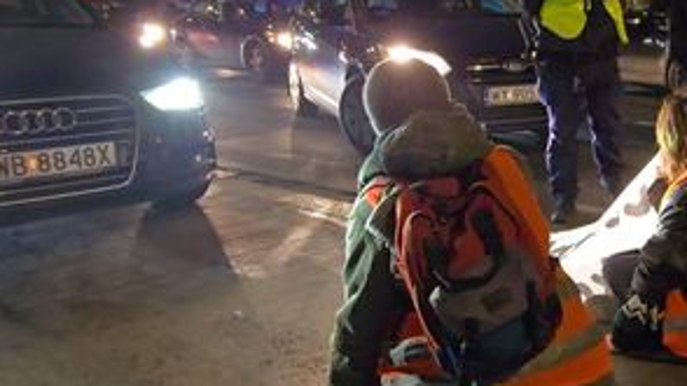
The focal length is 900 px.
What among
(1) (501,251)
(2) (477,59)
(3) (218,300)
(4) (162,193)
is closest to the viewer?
(1) (501,251)

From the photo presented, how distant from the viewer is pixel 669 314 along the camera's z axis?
121 inches

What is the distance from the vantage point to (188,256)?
16.0 feet

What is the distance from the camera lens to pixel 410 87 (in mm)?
2558

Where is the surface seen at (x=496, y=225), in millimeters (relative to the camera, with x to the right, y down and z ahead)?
(355, 76, 2059)

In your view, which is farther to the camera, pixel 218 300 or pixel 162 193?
pixel 162 193

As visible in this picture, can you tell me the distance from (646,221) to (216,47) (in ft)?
44.6

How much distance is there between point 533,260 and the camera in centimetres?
209

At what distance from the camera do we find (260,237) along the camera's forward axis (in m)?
5.16

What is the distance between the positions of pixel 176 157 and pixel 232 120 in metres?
5.22

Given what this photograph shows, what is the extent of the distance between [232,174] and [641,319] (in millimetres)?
4379

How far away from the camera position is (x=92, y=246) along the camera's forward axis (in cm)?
521

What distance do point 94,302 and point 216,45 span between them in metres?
12.7

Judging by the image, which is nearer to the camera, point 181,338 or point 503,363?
point 503,363

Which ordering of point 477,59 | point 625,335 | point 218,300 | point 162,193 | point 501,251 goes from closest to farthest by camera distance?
point 501,251 < point 625,335 < point 218,300 < point 162,193 < point 477,59

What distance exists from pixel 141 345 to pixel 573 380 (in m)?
2.03

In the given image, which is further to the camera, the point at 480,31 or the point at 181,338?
the point at 480,31

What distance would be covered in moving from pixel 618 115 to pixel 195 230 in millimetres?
2563

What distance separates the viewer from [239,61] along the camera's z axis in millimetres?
16112

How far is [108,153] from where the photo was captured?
4.68m

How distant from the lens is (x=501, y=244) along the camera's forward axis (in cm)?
205

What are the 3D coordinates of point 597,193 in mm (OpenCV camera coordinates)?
(1656, -1, 5723)

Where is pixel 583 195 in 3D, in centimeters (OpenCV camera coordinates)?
(155, 1, 569)
